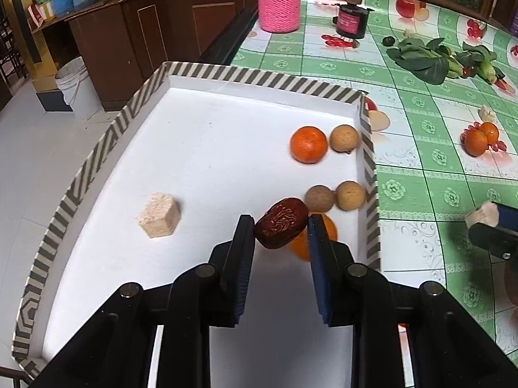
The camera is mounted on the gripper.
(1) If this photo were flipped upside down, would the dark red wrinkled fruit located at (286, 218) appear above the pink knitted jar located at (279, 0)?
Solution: yes
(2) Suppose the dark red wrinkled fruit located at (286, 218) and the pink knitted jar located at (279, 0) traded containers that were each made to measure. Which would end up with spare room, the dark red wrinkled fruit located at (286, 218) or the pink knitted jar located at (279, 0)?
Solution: the dark red wrinkled fruit
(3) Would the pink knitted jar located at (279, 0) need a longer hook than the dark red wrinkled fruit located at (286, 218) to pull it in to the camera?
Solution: yes
